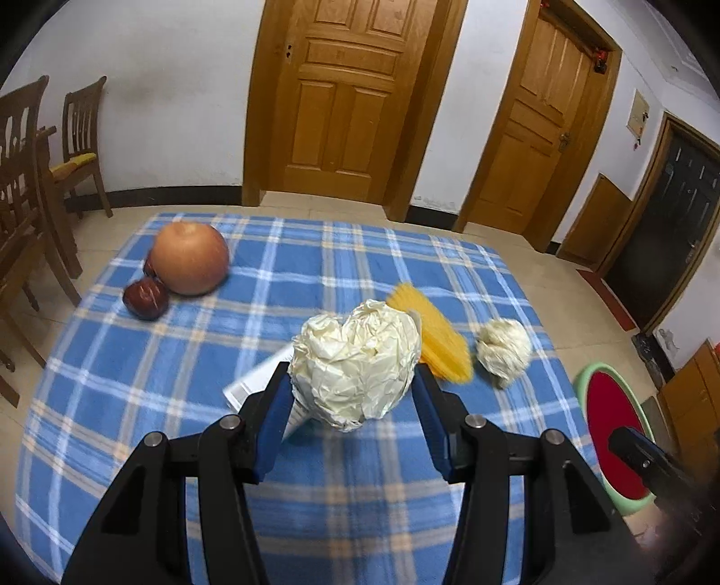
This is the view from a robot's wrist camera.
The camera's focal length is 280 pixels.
[INFO] further back: the surface at (568, 221) or the surface at (322, 83): the surface at (568, 221)
[INFO] further back: the surface at (318, 454) or the surface at (236, 353): the surface at (236, 353)
[INFO] further back: the surface at (213, 122) or the surface at (368, 362): the surface at (213, 122)
[INFO] depth to the surface at (461, 289): 31.5 cm
[INFO] the surface at (568, 221) / the surface at (368, 362) distance: 247.4 cm
